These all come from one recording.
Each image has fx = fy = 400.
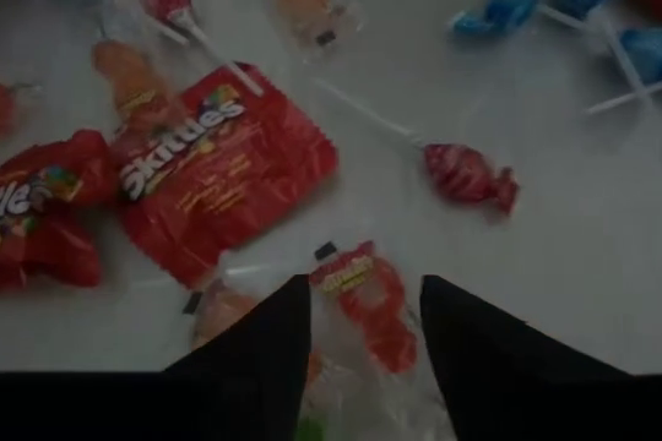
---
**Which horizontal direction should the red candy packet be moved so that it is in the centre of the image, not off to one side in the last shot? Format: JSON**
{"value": "right"}

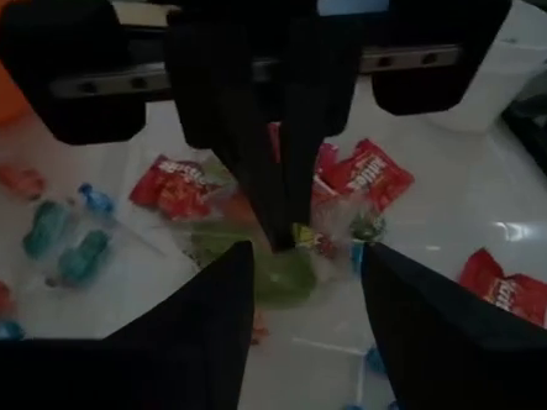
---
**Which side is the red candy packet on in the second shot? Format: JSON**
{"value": "right"}

